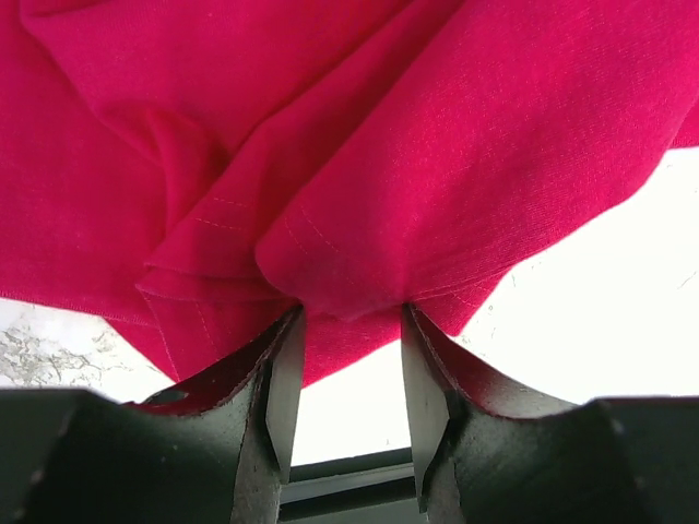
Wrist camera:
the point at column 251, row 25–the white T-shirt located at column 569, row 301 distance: Can't see any white T-shirt
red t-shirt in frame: Yes
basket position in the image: No basket in view
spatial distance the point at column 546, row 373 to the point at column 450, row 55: 15.9 centimetres
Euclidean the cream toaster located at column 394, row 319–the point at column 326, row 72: Cream toaster not visible
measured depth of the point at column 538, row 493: 4.5 centimetres
